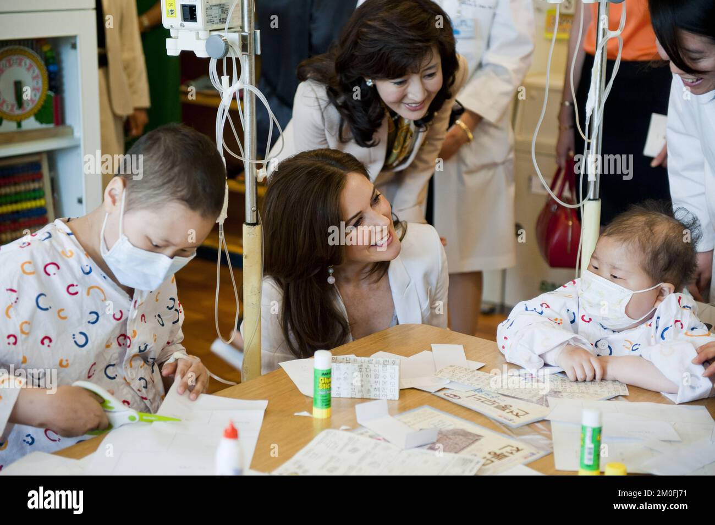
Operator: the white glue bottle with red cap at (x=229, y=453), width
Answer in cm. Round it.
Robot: 3 cm.
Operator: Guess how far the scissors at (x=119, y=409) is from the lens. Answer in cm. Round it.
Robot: 186 cm.
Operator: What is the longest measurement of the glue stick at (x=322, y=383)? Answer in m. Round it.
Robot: 0.10 m.
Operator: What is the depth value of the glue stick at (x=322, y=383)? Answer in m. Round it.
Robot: 1.91 m.
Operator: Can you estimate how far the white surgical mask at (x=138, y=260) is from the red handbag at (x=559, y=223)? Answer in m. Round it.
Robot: 1.54 m.
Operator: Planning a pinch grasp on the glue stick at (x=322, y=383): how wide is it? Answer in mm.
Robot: 23 mm.
